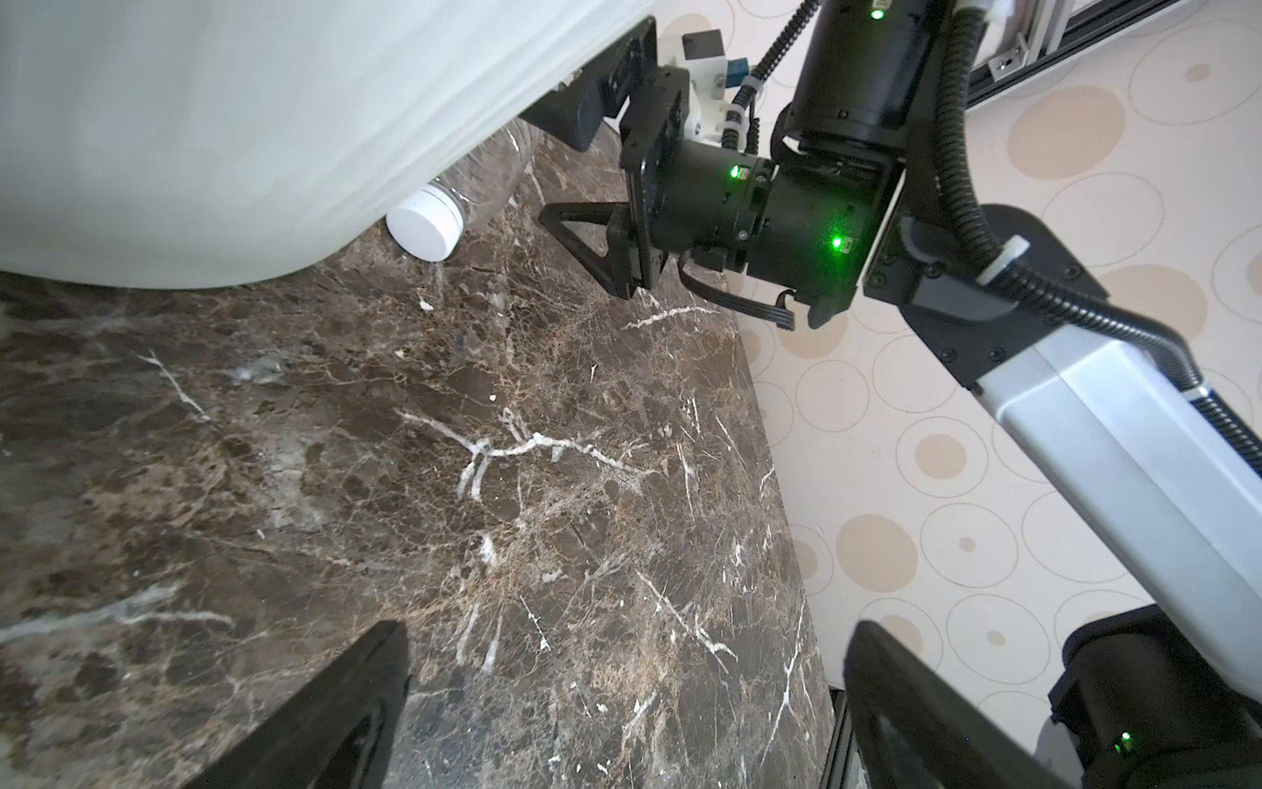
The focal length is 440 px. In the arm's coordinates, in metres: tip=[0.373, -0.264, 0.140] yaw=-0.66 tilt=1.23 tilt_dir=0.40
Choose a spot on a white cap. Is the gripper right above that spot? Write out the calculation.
White cap: pixel (424, 224)
Spot straight below the gripper: (331, 654)
Gap right in the picture ~ -0.020 m, ignoring height (the point only appears right of the landing spot because of the viewpoint)
Gap up in the picture ~ 0.168 m
Picture right, in the arm's axes = (cos(yaw), sin(yaw)) = (cos(-0.66), sin(-0.66)) = (0.790, -0.613)
Picture up, in the arm's axes = (-sin(yaw), cos(yaw)) = (0.613, 0.790)
Move = gap right * picture right + gap up * picture up = -0.020 * (0.790, -0.613) + 0.168 * (0.613, 0.790) = (0.087, 0.145) m
Target = tip + move = (0.373, -0.264) + (0.087, 0.145) = (0.460, -0.119) m
Length of the move = sqrt(0.087**2 + 0.145**2) = 0.169 m
Lined up (within 0.02 m)? 0.169 >= 0.02, so no
